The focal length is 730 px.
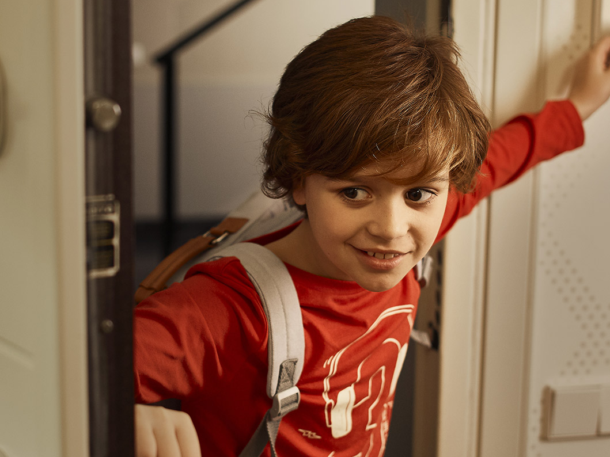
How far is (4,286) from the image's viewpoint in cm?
51

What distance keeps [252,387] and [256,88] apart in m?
3.77

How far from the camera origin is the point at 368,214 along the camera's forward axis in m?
0.87

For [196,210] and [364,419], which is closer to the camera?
[364,419]

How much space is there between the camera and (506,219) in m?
1.27

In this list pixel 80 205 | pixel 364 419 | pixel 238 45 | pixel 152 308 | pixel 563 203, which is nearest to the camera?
pixel 80 205

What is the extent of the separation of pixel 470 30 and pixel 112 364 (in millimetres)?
907

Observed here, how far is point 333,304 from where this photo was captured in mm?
967

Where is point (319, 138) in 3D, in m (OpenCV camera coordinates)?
(0.02, -0.10, 0.85)

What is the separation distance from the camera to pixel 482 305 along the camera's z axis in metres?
1.29

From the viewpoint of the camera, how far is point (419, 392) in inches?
52.5

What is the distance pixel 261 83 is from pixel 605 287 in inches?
137

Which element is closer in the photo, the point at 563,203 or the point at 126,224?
the point at 126,224

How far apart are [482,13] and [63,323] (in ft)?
3.13

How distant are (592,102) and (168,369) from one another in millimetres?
837

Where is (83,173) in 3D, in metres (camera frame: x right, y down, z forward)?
(-0.14, -0.04, 0.47)

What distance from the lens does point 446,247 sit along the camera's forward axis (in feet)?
4.06

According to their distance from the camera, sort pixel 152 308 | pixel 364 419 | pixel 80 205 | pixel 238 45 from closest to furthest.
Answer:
1. pixel 80 205
2. pixel 152 308
3. pixel 364 419
4. pixel 238 45

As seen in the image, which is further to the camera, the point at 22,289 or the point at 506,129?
the point at 506,129

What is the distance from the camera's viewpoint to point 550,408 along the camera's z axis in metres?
1.34

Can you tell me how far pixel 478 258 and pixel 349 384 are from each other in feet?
1.29

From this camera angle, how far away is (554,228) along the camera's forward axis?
4.28 ft

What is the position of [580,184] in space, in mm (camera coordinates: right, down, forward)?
(484, -78, 1301)
